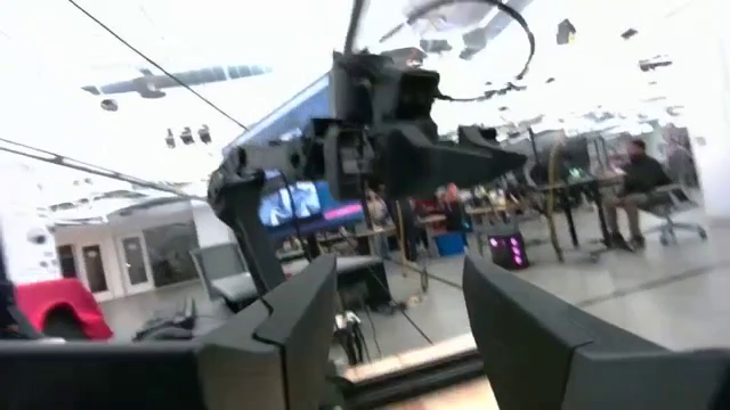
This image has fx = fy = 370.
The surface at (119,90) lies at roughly 3.58 metres from the camera.
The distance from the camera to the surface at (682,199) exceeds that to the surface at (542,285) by 0.76 metres.
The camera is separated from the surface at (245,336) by 0.06 metres.
